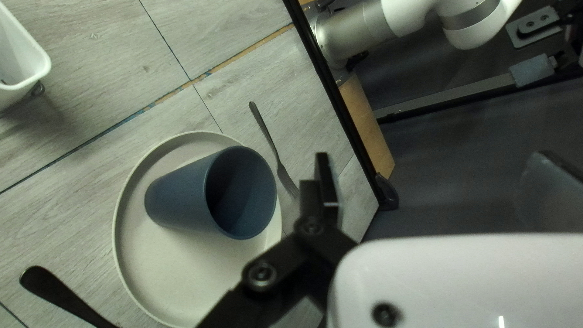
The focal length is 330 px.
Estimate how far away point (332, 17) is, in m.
0.678
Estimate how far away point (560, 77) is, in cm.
77.7
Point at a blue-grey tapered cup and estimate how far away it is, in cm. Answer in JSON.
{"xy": [215, 195], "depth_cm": 40.0}
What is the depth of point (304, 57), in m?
0.666
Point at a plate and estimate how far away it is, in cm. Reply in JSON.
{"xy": [179, 265], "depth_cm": 41.1}
